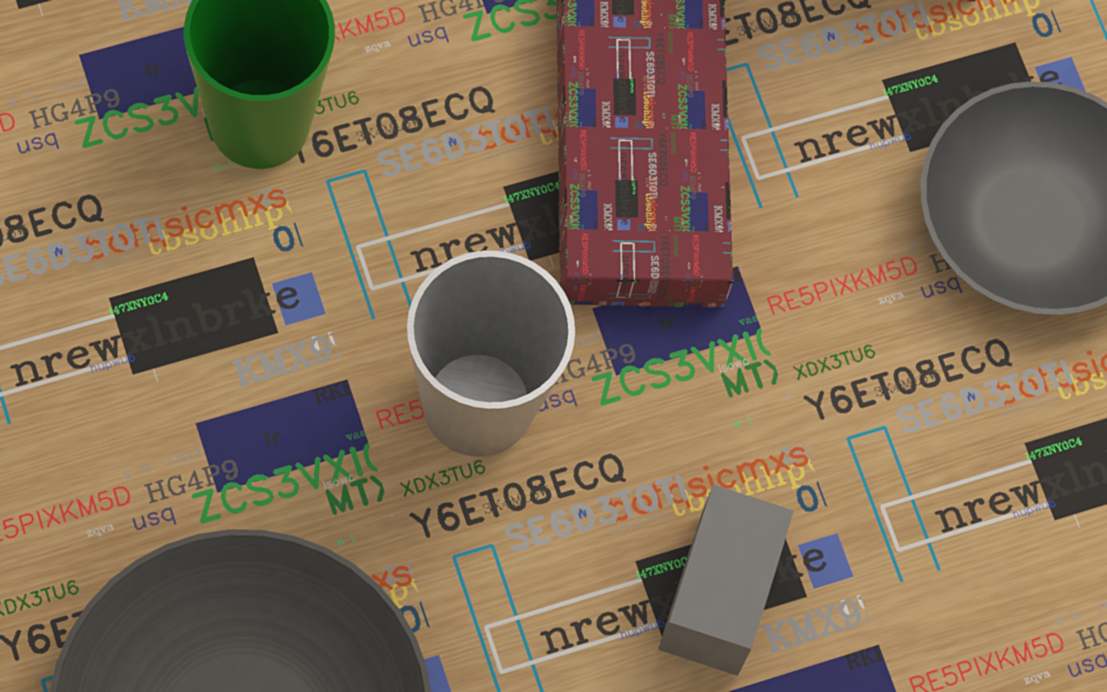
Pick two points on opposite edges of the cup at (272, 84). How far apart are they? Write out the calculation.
Real size ≈ 6.2 cm
Edge pixels: (196, 84), (323, 84)
Apparent size = 323 - 196 = 127 px
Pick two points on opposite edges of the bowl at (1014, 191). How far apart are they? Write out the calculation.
Real size ≈ 12.2 cm
Edge pixels: (1014, 83), (1014, 308)
Apparent size = 308 - 83 = 225 px
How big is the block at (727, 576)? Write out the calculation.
Real size ≈ 8.7 cm
Edge pixels: (700, 663), (752, 498)
Apparent size = √((752 - 700)² + (663 - 498)²) = 173 px
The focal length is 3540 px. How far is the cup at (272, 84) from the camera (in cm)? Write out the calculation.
Depth = focal length × real size / apparent size = 3540 × 6.2 / 127 = 172.8 cm
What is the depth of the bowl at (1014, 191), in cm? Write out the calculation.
Depth = focal length × real size / apparent size = 3540 × 12.2 / 225 = 191.9 cm
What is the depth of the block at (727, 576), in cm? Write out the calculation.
Depth = focal length × real size / apparent size = 3540 × 8.7 / 173 = 178.0 cm
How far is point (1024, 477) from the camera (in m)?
1.819
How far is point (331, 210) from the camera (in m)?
1.839
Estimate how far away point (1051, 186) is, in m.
1.870
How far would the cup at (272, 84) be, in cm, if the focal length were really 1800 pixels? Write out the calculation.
Depth = focal length × real size / apparent size = 1800 × 6.2 / 127 = 87.9 cm
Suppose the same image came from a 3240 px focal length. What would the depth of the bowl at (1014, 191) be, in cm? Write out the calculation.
Depth = focal length × real size / apparent size = 3240 × 12.2 / 225 = 175.7 cm
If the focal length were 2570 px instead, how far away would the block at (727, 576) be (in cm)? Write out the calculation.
Depth = focal length × real size / apparent size = 2570 × 8.7 / 173 = 129.2 cm
